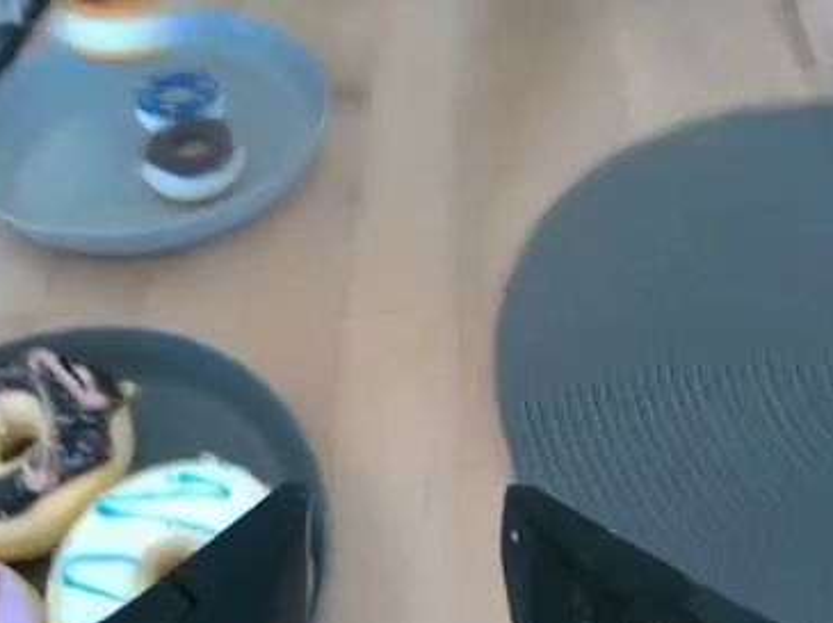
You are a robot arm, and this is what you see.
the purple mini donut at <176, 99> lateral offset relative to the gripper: Left: 9.6 cm.
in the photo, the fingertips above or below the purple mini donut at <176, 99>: Below.
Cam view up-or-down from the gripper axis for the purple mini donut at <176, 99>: Up.
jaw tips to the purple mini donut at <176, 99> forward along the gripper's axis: 32.2 cm.
